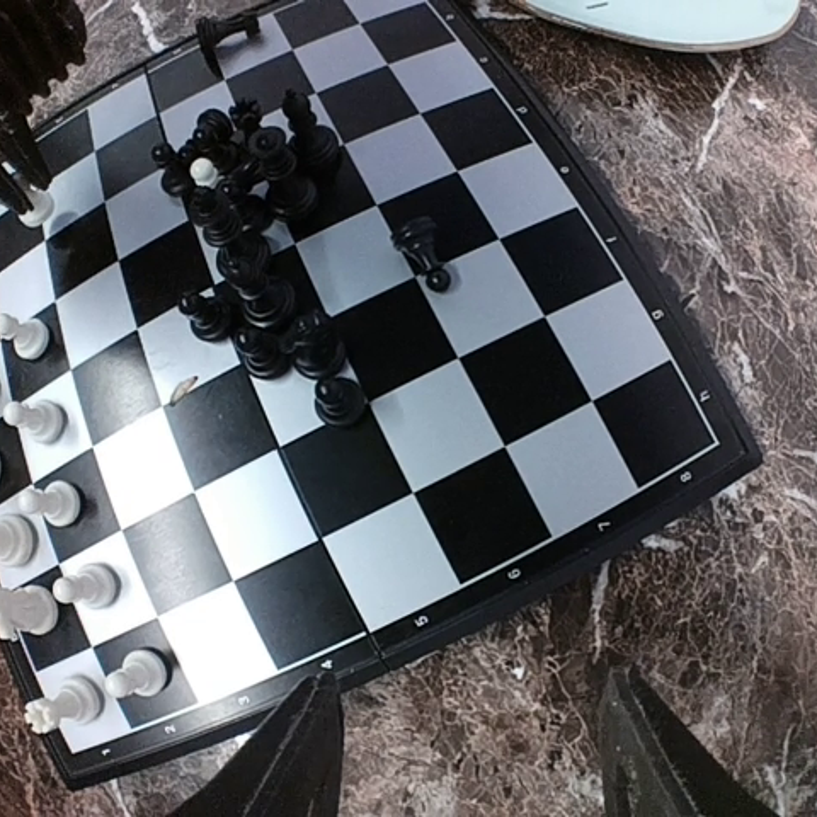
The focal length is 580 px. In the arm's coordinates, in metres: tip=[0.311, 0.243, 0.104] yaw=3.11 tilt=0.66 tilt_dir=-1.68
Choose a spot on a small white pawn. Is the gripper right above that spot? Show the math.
Small white pawn: pixel (29, 336)
Going straight down, the gripper lands at: (458, 633)
Error right in the image ≈ -0.158 m
Error up in the image ≈ 0.095 m
Image right, in the arm's axes = (cos(yaw), sin(yaw)) = (cos(3.11), sin(3.11)) = (-1.000, 0.032)
Image up, in the arm's axes = (-sin(yaw), cos(yaw)) = (-0.032, -1.000)
Move = error right × image right + error up × image up = -0.158 × (-1.000, 0.032) + 0.095 × (-0.032, -1.000) = (0.155, -0.100) m
Goal = tip + move = (0.311, 0.243) + (0.155, -0.100) = (0.466, 0.143) m
Length of the move = √(0.155² + (-0.100)²) = 0.184 m
Lined up (within 0.02 m)? 0.184 ≥ 0.02, so no
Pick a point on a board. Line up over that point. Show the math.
Board: pixel (550, 416)
Going straight down, the gripper lands at: (458, 633)
Error right in the image ≈ 0.030 m
Error up in the image ≈ 0.067 m
Image right, in the arm's axes = (cos(yaw), sin(yaw)) = (cos(3.11), sin(3.11)) = (-1.000, 0.032)
Image up, in the arm's axes = (-sin(yaw), cos(yaw)) = (-0.032, -1.000)
Move = error right × image right + error up × image up = 0.030 × (-1.000, 0.032) + 0.067 × (-0.032, -1.000) = (-0.032, -0.066) m
Goal = tip + move = (0.311, 0.243) + (-0.032, -0.066) = (0.279, 0.177) m
Length of the move = √((-0.032)² + (-0.066)²) = 0.073 m
Lined up to begin with (within 0.02 m)? 0.073 ≥ 0.02, so no
